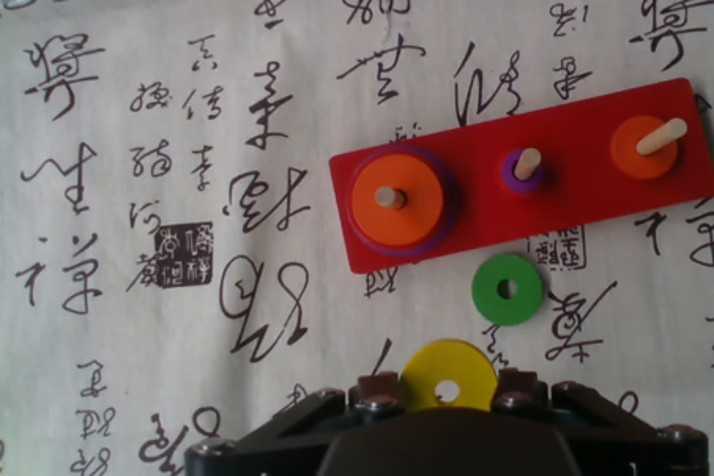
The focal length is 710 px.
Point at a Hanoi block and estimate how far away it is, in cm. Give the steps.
Pixel: (449, 207)
Endpoints: (340, 216), (703, 135)
Apparent span = √((703 - 340)² + (216 - 135)²) = 372 px
Actual span ≈ 17.7 cm
Distance from the camera = focal length · actual span / apparent span = 710 · 17.7 / 372 = 33.8 cm
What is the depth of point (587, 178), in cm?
34.2
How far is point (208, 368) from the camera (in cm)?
34.5
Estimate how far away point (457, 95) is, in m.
0.360
